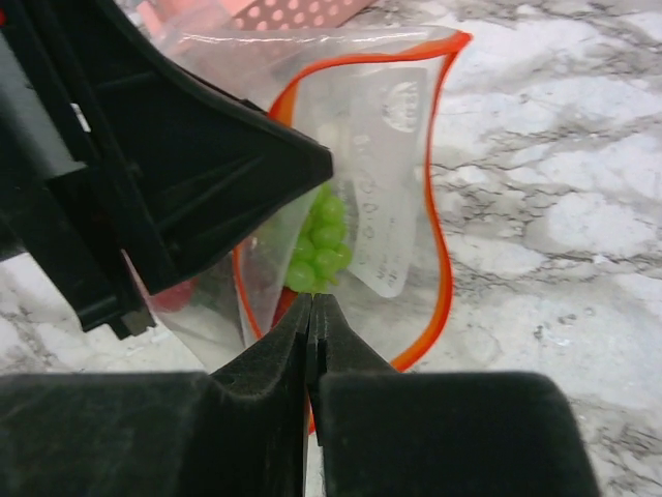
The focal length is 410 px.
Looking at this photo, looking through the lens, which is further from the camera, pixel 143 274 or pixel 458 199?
pixel 458 199

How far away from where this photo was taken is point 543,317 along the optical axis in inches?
11.05

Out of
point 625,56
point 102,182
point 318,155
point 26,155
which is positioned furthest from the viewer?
point 625,56

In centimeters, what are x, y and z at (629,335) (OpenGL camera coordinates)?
(19.6, -5.7, -26.7)

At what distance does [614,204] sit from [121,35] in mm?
313

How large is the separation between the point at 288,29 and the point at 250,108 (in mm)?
226

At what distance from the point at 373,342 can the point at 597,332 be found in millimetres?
151

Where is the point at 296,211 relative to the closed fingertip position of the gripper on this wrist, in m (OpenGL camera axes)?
(-0.010, 0.036, -0.038)

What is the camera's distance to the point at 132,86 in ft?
0.331

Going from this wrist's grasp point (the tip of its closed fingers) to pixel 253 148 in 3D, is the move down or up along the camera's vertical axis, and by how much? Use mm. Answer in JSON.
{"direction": "up", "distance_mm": 53}

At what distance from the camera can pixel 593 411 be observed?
26.3 cm

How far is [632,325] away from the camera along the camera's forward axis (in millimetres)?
267

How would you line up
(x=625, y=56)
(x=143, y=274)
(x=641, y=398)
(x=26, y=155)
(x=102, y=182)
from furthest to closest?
(x=625, y=56)
(x=641, y=398)
(x=143, y=274)
(x=102, y=182)
(x=26, y=155)

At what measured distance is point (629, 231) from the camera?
0.913 feet

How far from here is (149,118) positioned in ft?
0.362

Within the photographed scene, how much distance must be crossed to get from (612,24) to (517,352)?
0.854ft

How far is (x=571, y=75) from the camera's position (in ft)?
1.012

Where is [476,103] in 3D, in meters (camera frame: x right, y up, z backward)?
(0.114, 0.117, -0.321)

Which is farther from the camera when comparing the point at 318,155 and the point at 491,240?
the point at 491,240

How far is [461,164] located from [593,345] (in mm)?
157

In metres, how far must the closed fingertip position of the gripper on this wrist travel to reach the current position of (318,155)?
0.056

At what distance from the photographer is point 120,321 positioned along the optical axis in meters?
0.106

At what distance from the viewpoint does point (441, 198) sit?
0.313m

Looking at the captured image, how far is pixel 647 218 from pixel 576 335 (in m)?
0.095

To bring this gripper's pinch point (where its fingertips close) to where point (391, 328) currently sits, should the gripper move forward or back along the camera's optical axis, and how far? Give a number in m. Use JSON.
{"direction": "forward", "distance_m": 0.153}

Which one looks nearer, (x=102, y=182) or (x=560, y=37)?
(x=102, y=182)

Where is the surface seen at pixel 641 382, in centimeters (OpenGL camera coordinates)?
(19.9, -8.5, -26.0)
